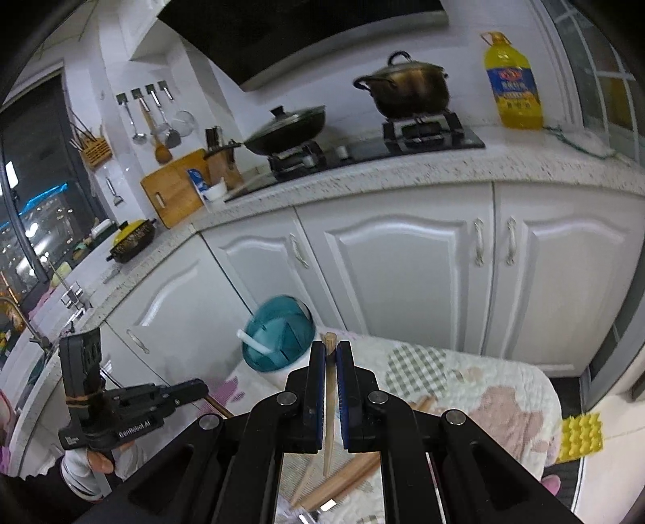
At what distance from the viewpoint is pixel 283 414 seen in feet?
0.236

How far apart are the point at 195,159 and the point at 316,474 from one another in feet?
4.293

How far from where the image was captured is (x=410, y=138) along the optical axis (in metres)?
0.554

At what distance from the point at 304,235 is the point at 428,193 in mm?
328

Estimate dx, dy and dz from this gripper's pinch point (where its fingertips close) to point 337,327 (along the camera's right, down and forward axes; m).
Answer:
(0.042, 0.104, 0.708)

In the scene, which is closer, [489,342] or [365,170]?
[365,170]

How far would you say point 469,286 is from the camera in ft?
1.663

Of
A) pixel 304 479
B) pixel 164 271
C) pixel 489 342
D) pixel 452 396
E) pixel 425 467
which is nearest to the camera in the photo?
pixel 425 467

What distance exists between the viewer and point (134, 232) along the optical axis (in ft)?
2.678

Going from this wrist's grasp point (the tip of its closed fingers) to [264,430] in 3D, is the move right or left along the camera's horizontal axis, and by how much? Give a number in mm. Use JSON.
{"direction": "left", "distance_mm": 19}

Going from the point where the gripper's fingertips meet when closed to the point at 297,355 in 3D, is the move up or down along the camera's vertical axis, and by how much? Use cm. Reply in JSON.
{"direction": "down", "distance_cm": 5.7}

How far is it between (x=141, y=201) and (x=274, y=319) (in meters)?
1.156

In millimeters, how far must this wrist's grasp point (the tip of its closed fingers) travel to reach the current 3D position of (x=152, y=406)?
181

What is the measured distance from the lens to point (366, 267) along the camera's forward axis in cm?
60.9

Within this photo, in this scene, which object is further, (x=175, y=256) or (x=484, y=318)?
(x=175, y=256)

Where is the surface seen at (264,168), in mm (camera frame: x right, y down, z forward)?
(-318, -614, 1171)

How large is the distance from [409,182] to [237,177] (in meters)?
0.927

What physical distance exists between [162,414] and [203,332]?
0.748 m

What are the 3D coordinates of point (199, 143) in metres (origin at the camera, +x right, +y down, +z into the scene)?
(-0.661, -0.751, 1.028)

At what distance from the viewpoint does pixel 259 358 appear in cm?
36.6

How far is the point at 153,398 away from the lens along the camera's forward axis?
7.73 inches

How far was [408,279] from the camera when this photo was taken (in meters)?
0.574

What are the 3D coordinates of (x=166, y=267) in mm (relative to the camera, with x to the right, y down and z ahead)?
(-528, -63, 705)

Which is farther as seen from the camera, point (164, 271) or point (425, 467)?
point (164, 271)

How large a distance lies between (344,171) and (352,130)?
1.901 ft

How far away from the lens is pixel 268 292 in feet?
2.889

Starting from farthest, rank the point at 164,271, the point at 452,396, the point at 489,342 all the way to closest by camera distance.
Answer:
1. the point at 164,271
2. the point at 489,342
3. the point at 452,396
